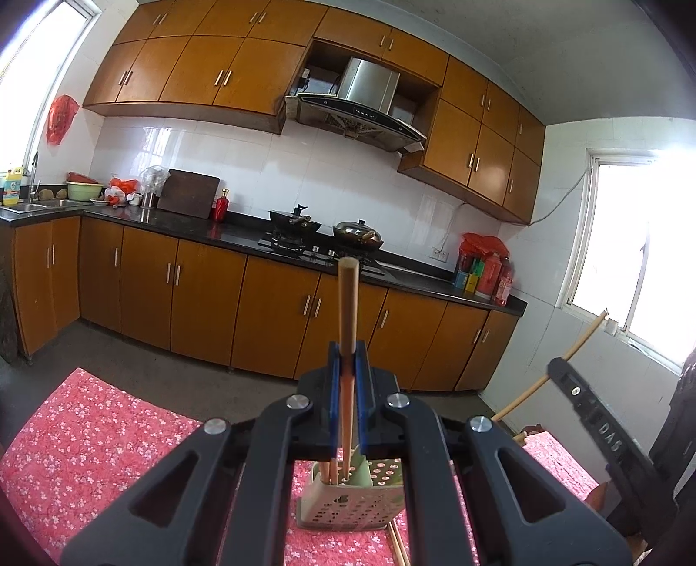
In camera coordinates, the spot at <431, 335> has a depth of 1570 millimetres.
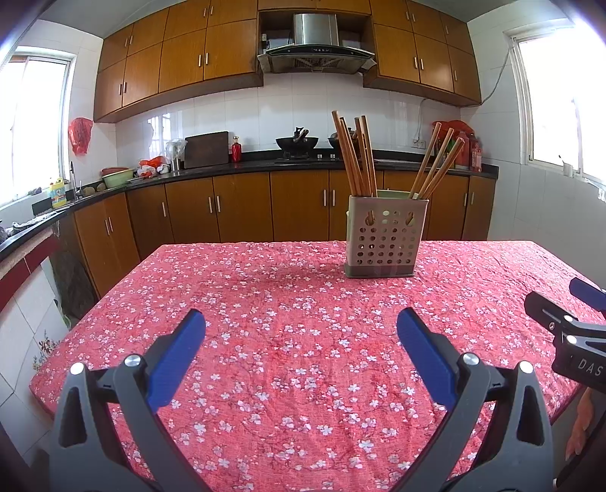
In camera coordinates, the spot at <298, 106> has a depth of 1713 millimetres.
